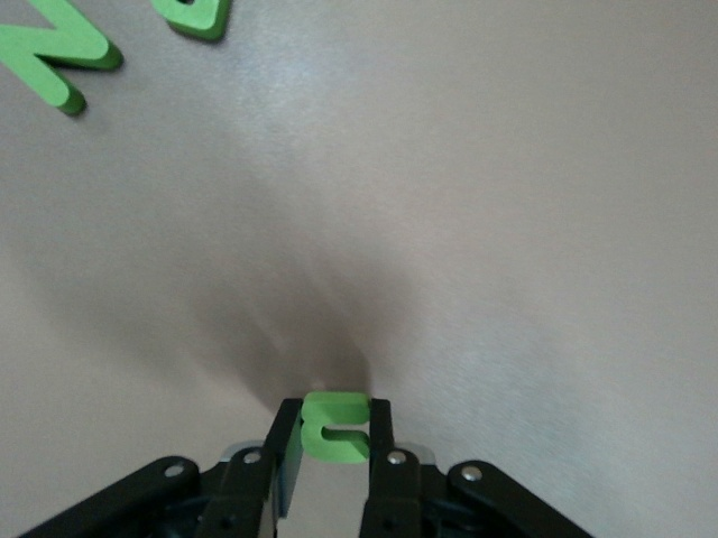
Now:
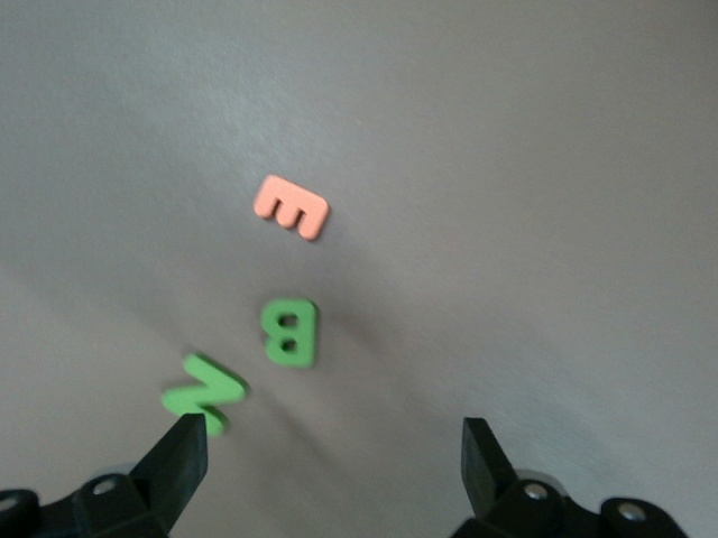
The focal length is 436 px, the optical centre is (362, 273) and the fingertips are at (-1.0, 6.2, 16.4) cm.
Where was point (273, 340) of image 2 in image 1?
out of view
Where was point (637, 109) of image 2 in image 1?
out of view
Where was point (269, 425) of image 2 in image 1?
[142, 118]
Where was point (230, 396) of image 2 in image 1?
[89, 55]
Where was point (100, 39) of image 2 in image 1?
out of view
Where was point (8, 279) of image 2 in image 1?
out of view
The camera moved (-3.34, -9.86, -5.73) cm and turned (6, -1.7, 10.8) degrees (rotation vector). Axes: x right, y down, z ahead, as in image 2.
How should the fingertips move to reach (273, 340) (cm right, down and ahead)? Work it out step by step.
Same point in image 1: out of view, so can't triangulate
Depth: about 20.7 cm
Right of the camera = (x - centre x) * depth / focal length = (273 - 362) * 20.7 / 436 = -4.2 cm
Down from the camera = (y - centre y) * depth / focal length = (340 - 273) * 20.7 / 436 = 3.2 cm
From the fingertips = (right, down, depth) - fingertips = (-4.2, 3.2, 20.7) - (-1.0, 6.2, 16.4) = (-3.2, -3.0, 4.3) cm
Is that point where the fingertips would close? no
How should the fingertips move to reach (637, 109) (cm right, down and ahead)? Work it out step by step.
Same point in image 1: out of view, so can't triangulate
Depth: about 21.1 cm
Right of the camera: about 13.5 cm
Down from the camera: about -8.1 cm
From the fingertips = (right, down, depth) - fingertips = (13.5, -8.1, 21.1) - (-1.0, 6.2, 16.4) = (14.5, -14.3, 4.7) cm
Is that point where the fingertips would close? no
